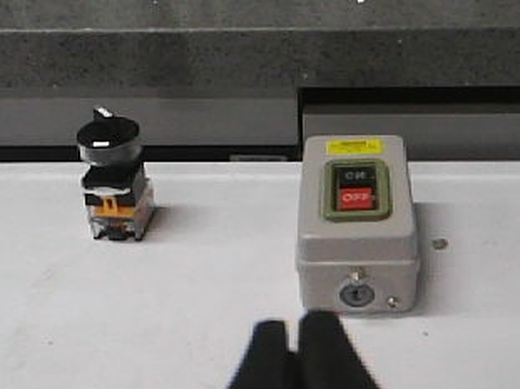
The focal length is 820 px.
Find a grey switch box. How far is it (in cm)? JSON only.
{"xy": [358, 257], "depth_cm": 39.0}
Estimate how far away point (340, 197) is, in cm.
41.0
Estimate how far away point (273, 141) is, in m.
0.549
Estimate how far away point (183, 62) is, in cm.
50.4
